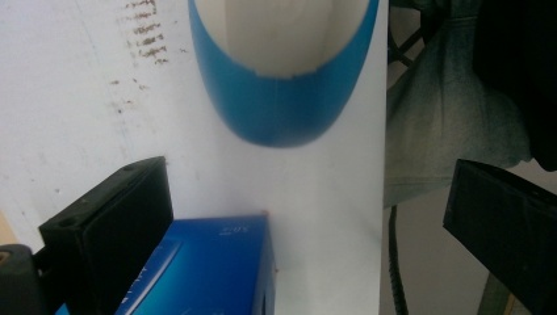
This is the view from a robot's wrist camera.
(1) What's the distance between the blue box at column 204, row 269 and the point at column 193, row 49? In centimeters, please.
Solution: ~22.2 centimeters
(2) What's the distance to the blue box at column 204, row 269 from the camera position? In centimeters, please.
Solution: Maybe 28.0 centimeters.
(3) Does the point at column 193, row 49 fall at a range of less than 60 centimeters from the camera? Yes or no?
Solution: yes
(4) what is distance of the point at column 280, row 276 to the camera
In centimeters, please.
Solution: About 40.2 centimeters.
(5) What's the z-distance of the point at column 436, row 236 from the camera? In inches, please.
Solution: Its depth is about 42.6 inches.
